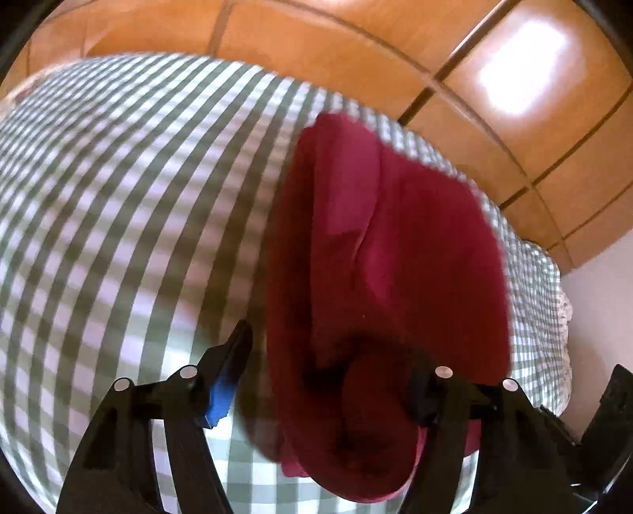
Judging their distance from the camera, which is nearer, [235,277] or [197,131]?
[235,277]

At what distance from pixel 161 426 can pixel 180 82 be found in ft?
1.258

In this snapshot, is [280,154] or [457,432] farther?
[280,154]

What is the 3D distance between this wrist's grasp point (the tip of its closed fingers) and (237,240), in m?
0.090

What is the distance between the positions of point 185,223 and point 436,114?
1.566ft

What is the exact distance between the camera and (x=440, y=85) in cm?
31.8

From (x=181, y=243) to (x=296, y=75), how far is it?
0.389 m

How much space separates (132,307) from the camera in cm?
11.9

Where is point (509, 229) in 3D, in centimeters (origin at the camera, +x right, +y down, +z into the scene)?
(47.3, -8.6, 45.0)

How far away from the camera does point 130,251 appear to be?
0.436 feet

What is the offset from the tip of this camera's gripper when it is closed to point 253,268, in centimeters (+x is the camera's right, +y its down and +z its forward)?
(-4.4, -3.2, 4.1)

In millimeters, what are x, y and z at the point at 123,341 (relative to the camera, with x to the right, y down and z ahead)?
(-116, 46, 108)

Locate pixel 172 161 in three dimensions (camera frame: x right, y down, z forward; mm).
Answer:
(-128, -92, 178)

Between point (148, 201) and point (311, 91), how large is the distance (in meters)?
0.316

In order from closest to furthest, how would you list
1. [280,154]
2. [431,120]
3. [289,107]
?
1. [280,154]
2. [289,107]
3. [431,120]

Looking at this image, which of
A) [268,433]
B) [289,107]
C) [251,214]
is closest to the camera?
[268,433]

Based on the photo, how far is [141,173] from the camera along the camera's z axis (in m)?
0.159

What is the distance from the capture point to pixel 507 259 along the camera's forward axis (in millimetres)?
395

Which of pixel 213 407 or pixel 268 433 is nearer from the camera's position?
pixel 213 407

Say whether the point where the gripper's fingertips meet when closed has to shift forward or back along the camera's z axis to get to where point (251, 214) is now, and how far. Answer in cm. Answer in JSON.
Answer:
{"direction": "forward", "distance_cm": 6.0}

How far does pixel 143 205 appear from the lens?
150 mm

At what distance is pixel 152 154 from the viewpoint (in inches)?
6.74

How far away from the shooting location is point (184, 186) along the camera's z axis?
0.173 meters

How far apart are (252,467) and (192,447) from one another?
0.331 feet

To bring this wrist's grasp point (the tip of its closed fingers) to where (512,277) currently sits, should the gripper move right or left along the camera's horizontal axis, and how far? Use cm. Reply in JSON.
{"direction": "right", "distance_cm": 39.8}

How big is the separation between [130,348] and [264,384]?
0.087m

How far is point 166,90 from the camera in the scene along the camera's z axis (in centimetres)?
21.3
